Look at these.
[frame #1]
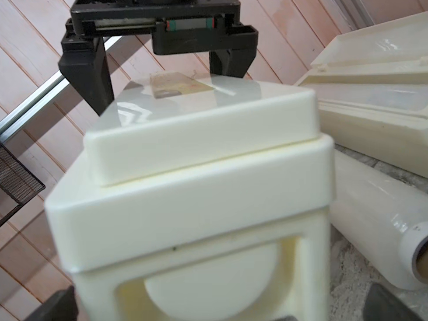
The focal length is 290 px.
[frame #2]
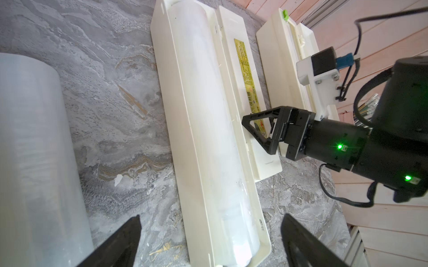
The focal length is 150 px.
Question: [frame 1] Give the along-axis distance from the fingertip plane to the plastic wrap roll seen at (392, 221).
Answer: 3.9 inches

